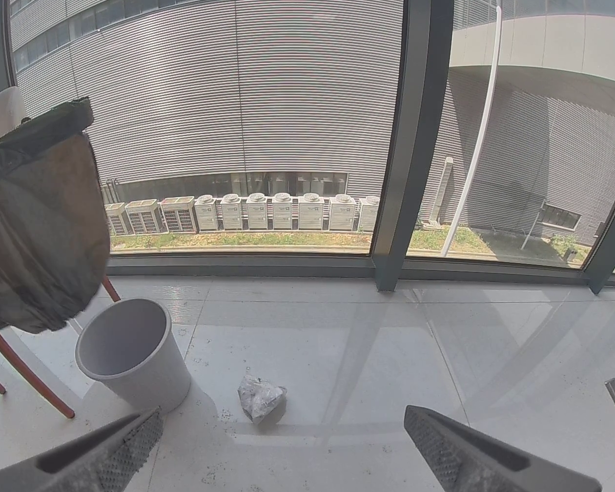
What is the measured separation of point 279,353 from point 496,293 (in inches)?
38.41

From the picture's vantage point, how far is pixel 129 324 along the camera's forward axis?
528 mm

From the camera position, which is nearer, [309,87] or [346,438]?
[346,438]

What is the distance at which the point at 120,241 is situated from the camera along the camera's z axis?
0.95 metres

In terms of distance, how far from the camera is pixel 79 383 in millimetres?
508

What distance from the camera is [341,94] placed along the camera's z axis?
75.4cm

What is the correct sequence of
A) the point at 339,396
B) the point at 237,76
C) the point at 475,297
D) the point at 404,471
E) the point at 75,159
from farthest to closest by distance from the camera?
1. the point at 475,297
2. the point at 237,76
3. the point at 339,396
4. the point at 404,471
5. the point at 75,159

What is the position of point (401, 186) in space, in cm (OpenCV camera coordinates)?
(29.0, -18.8, 77.2)

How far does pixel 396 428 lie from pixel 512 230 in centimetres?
101.8

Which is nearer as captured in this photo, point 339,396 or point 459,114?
point 339,396

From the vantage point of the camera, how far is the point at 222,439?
0.46 meters

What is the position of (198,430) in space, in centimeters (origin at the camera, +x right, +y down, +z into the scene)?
(-25.9, 43.6, 47.1)

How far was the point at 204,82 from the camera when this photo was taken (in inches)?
27.77

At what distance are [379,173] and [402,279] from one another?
1.419 feet

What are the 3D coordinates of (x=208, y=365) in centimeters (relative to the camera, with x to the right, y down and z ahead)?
(-28.2, 33.5, 63.1)

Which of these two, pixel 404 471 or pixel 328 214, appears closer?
pixel 404 471

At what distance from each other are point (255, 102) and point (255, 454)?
97.4 cm

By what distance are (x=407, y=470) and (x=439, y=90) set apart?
0.94m

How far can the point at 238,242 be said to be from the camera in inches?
39.21

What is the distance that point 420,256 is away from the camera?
1.06 metres

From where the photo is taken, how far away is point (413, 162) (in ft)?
2.30

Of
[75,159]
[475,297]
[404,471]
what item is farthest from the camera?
[475,297]

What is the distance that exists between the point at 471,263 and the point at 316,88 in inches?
37.69
